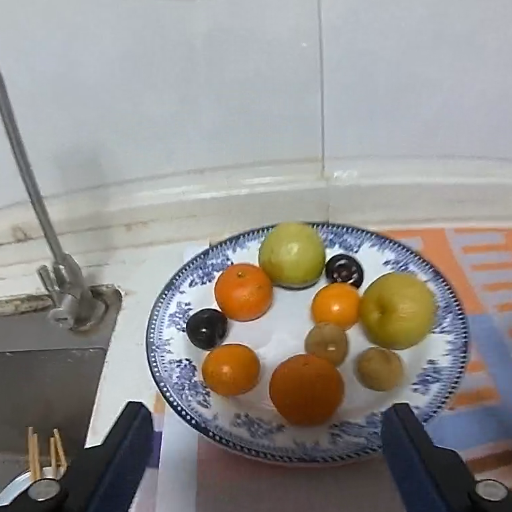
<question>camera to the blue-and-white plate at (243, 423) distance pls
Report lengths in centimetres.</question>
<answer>22.1 centimetres.</answer>
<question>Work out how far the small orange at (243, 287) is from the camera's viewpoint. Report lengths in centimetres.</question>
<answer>27.5 centimetres.</answer>
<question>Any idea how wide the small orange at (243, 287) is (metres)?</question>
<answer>0.039 metres.</answer>
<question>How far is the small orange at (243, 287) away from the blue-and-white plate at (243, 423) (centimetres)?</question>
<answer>9.4 centimetres.</answer>
